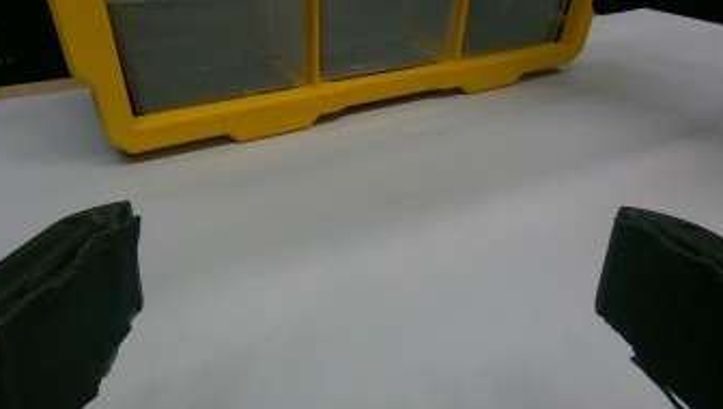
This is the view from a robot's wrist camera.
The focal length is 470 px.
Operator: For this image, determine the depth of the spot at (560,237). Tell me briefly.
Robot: 23.7 cm.
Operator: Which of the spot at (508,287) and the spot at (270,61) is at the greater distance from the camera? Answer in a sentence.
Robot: The spot at (270,61) is the more distant one.
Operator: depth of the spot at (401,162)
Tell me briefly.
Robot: Roughly 29.0 cm.
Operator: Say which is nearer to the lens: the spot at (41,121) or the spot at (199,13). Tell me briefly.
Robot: The spot at (199,13), I think.
